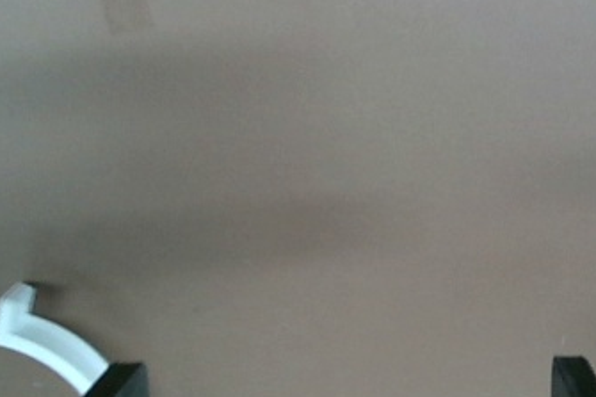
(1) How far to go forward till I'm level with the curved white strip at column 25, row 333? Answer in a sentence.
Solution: Along the tool axis, the curved white strip at column 25, row 333 sits beyond the tool tip by 200 mm.
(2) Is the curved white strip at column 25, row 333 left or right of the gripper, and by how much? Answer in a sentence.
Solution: Lining my fingers up with the curved white strip at column 25, row 333 takes a sideways move of 191 mm to the left.
